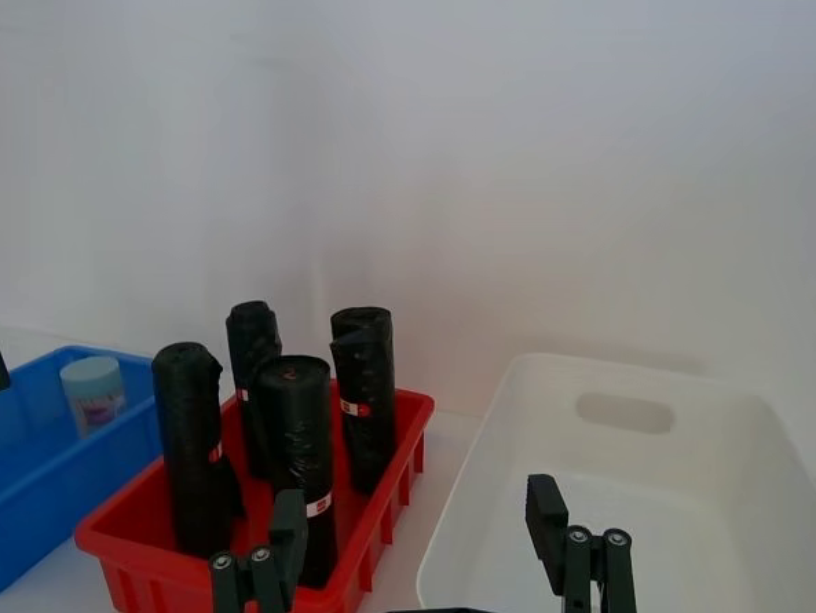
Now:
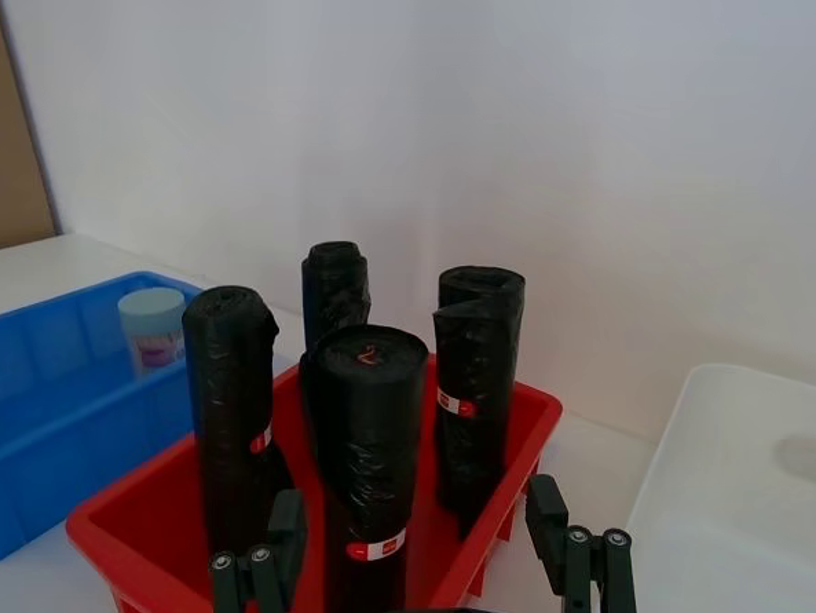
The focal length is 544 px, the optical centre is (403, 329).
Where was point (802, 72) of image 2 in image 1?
[549, 158]
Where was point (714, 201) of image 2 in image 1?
[515, 243]
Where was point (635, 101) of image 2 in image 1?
[452, 179]
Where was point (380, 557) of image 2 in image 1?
[315, 514]
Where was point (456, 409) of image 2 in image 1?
[355, 412]
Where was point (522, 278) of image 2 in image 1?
[388, 311]
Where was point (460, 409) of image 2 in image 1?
[358, 411]
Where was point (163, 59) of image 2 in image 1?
[64, 160]
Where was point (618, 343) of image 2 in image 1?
[471, 351]
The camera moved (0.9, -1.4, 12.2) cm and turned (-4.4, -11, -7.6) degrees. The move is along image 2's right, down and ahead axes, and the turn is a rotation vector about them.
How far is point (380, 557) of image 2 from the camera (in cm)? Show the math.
In image 1: (315, 514)
Lens distortion: small
Without the rotation = (315, 514) rotated by (4.4, 11, 7.6) degrees = (401, 460)
Parallax in y = 460 - 557 = -97 px
Pixels from centre = 460 - 329 = 131 px
Depth = (focal length * move down - pixels from centre * move ahead) / parallax = (544 * (-1.4) - 131 * 12.2) / (-97) = (-761.6 - 1598.2) / (-97) = -2359.8 / (-97) = 24.3 cm
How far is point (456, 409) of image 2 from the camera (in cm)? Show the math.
In image 1: (355, 412)
Lens distortion: small
Without the rotation = (355, 412) rotated by (4.4, 11, 7.6) degrees = (452, 370)
Parallax in y = 370 - 409 = -39 px
Pixels from centre = 370 - 329 = 41 px
Depth = (focal length * move down - pixels from centre * move ahead) / parallax = (544 * (-1.4) - 41 * 12.2) / (-39) = (-761.6 - 500.2) / (-39) = -1261.8 / (-39) = 32.4 cm
